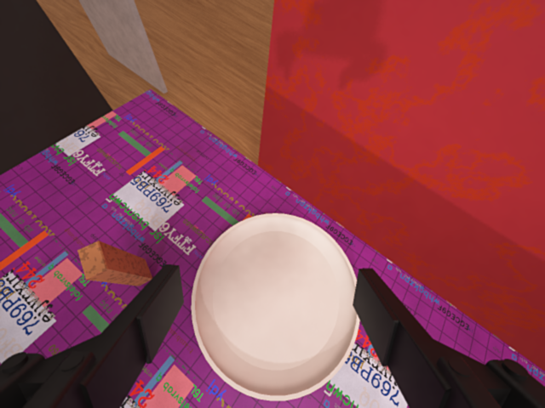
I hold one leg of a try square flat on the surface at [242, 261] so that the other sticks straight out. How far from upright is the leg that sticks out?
~0°

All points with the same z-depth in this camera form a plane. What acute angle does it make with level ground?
~25°

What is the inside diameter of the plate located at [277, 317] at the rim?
~6 inches

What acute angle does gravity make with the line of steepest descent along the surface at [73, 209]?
~90°

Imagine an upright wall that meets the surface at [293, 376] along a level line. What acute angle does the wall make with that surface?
~69°

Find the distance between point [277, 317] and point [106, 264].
~6 inches

